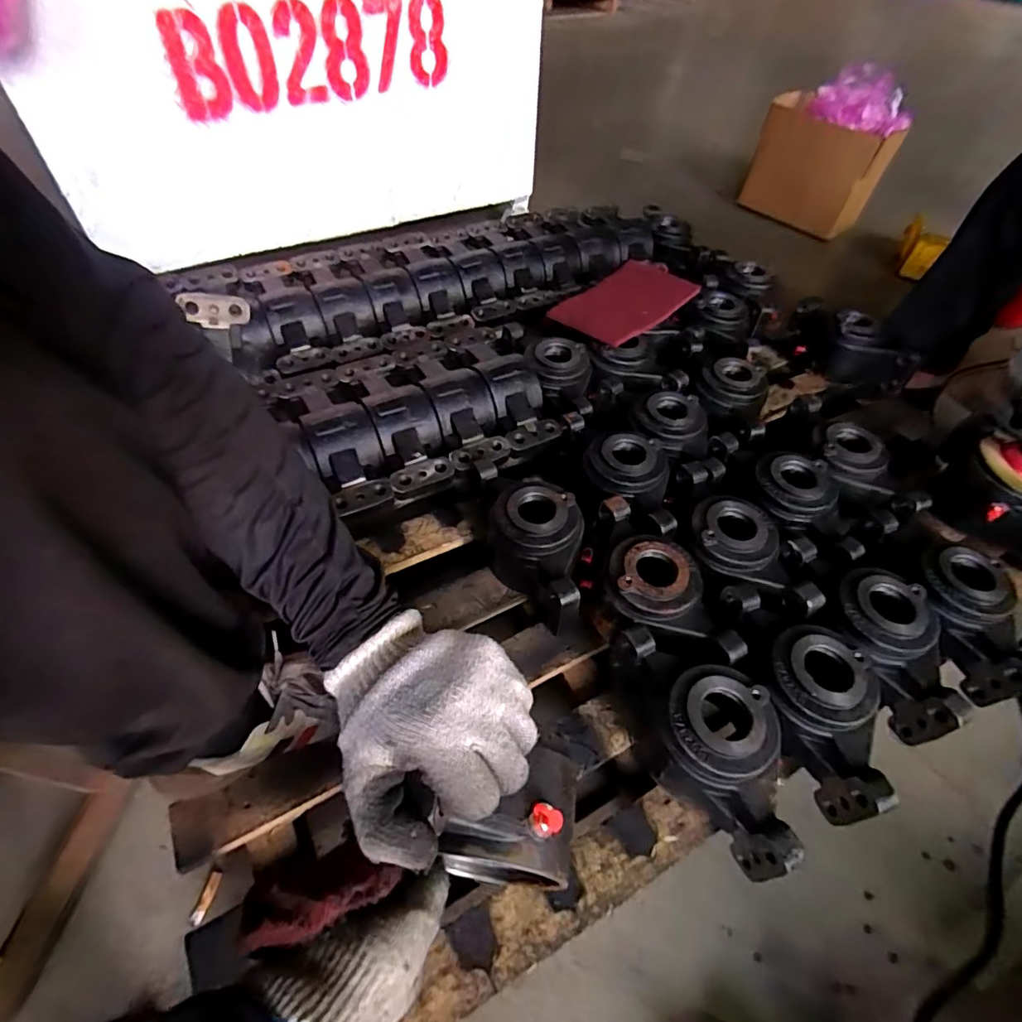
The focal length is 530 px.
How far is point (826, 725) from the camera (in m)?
0.472
